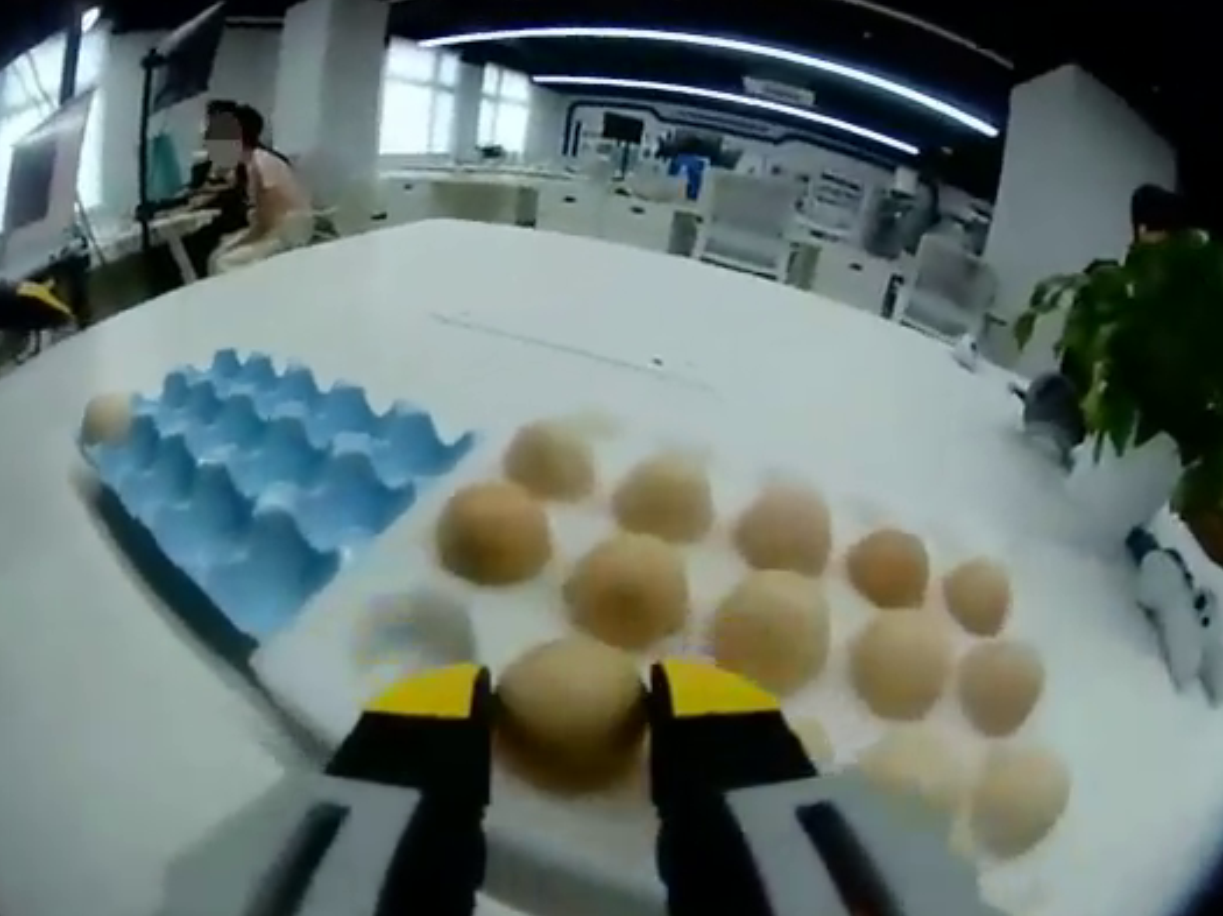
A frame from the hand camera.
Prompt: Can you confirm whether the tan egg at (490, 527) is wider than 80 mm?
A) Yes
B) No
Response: B)

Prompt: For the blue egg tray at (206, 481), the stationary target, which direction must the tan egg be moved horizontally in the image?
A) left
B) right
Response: A)

